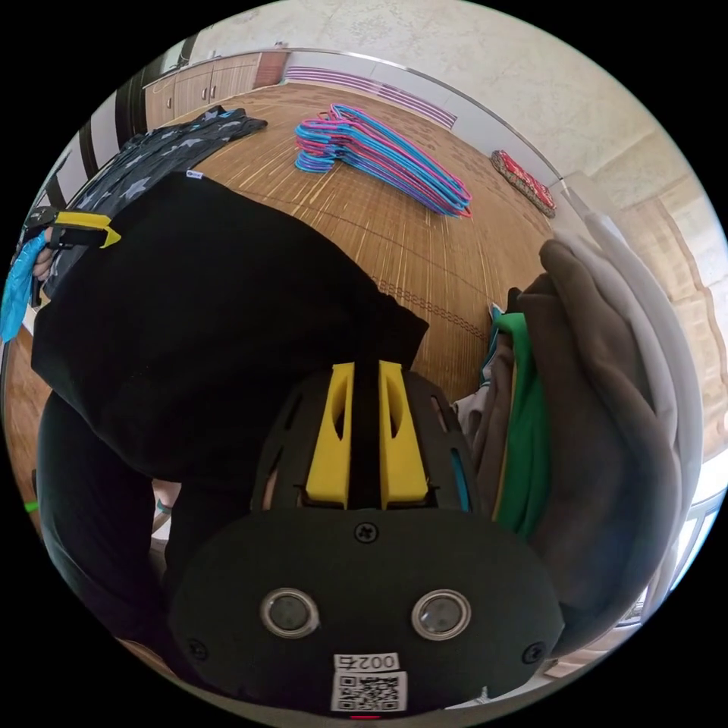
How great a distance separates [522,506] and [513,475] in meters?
0.03

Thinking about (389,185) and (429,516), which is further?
(389,185)

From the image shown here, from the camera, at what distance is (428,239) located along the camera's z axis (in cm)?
36.2

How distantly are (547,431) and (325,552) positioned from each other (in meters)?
0.19

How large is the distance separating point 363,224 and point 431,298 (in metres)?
0.17

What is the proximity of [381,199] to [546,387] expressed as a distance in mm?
428

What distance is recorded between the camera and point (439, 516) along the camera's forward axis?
4.7 centimetres

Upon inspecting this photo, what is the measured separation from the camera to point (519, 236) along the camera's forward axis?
0.61 m

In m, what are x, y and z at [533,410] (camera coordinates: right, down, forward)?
(0.155, 0.039, 0.158)

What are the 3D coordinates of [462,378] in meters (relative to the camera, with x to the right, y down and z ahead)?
(0.149, 0.014, 0.305)

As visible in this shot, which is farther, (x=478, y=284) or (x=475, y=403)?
(x=478, y=284)

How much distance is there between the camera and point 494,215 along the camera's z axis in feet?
1.86

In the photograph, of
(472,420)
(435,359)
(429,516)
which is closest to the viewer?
(429,516)

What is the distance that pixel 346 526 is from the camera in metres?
0.05

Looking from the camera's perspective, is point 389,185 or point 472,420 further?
point 389,185

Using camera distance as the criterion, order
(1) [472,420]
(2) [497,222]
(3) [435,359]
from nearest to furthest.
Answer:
(1) [472,420]
(3) [435,359]
(2) [497,222]

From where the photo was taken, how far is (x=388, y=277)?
11.57 inches

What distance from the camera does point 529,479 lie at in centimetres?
13.4

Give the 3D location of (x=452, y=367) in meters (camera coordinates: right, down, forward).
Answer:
(0.128, -0.002, 0.300)

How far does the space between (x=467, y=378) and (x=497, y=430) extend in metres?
0.13

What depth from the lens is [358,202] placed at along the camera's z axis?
319 millimetres

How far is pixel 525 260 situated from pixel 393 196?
53.0 cm

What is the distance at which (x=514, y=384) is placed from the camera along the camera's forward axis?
7.51 inches
